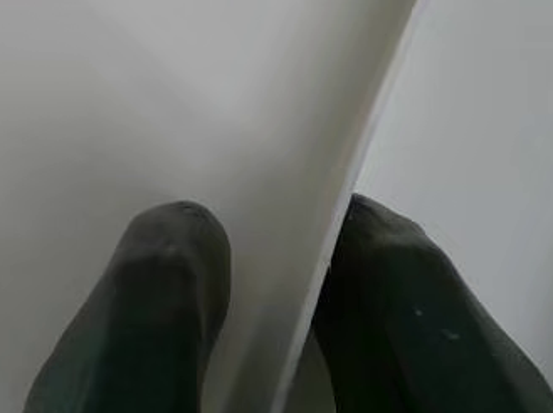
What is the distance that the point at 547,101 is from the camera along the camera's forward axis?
0.394 ft

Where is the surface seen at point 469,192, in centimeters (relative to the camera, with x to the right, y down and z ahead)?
(3.0, -0.2, 11.1)

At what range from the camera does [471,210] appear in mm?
109

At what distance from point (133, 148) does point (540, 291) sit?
0.075 m

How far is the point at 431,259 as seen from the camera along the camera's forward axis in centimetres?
7.4

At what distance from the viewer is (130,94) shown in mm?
136

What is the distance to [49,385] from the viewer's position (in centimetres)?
6.6

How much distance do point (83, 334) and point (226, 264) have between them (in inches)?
0.95

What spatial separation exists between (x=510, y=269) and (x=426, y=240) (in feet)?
0.110

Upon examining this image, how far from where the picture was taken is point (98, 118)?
135mm

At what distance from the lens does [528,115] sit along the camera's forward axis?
119 mm

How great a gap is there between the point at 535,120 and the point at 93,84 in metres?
0.084

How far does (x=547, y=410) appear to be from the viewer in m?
0.068

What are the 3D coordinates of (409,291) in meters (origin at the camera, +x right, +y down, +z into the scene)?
(0.013, 0.008, 0.069)

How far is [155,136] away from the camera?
0.131 metres

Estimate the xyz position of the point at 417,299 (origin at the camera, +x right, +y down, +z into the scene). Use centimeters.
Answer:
(1.4, 0.9, 6.8)
